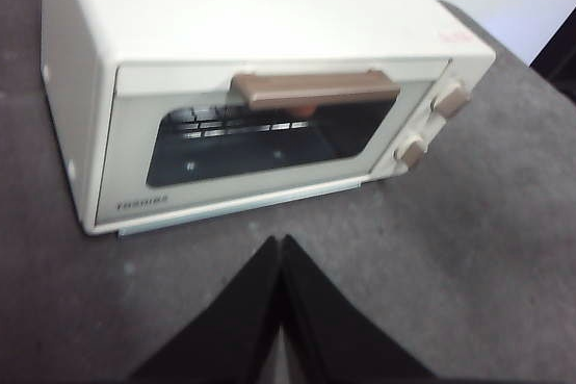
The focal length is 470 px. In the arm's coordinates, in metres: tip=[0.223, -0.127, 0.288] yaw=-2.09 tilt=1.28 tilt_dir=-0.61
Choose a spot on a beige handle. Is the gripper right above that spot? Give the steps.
Beige handle: pixel (263, 92)
Spot straight below the gripper: below the picture
Gap right in the picture ≈ 0.008 m
Gap up in the picture ≈ 0.180 m
Picture right, in the arm's axes = (cos(yaw), sin(yaw)) = (cos(-2.09), sin(-2.09)) = (-0.496, -0.868)
Picture up, in the arm's axes = (-sin(yaw), cos(yaw)) = (0.868, -0.496)
Move = gap right × picture right + gap up × picture up = 0.008 × (-0.496, -0.868) + 0.180 × (0.868, -0.496) = (0.152, -0.096) m
Goal = tip + move = (0.223, -0.127) + (0.152, -0.096) = (0.375, -0.223) m
Distance to move = √(0.152² + (-0.096)²) = 0.180 m
Lined up (within 0.02 m)? 0.180 ≥ 0.02, so no
